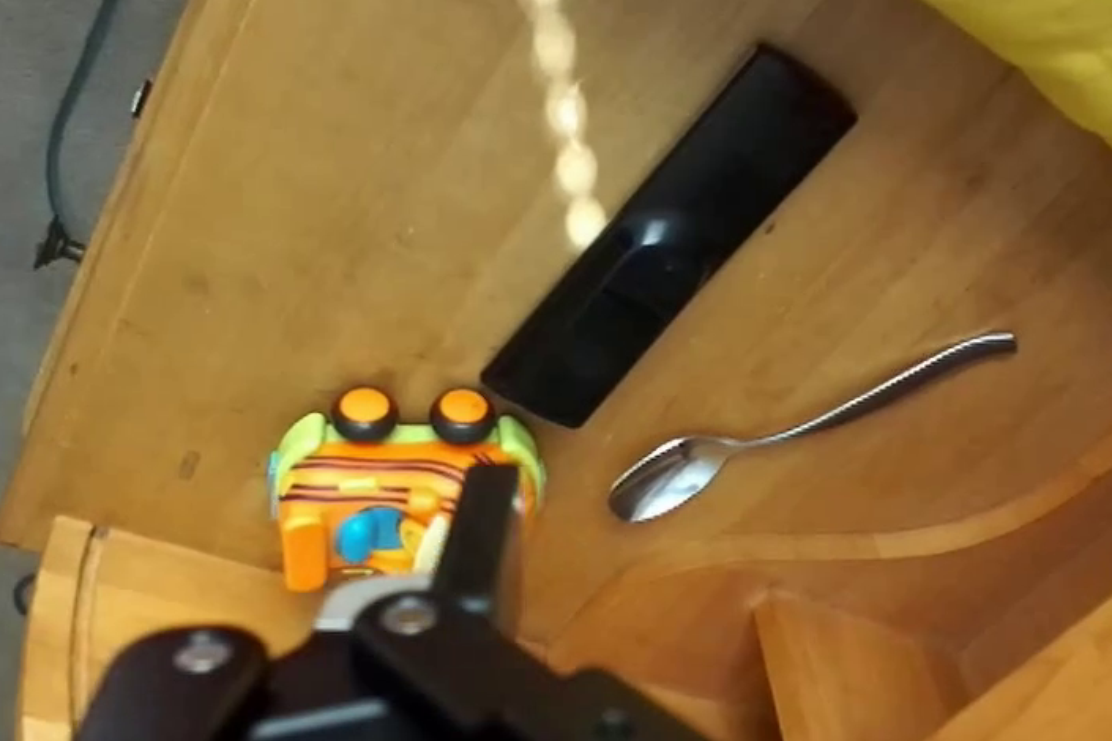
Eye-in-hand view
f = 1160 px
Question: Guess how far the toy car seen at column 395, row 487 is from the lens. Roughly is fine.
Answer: 50 cm.

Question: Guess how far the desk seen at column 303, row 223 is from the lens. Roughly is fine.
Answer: 46 cm.

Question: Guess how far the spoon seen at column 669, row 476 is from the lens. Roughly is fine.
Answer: 57 cm.

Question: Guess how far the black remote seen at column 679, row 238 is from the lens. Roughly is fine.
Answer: 47 cm.

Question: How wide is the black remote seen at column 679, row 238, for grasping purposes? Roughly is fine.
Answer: 5 cm.

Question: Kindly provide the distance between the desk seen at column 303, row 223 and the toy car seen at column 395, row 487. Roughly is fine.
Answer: 12 cm.

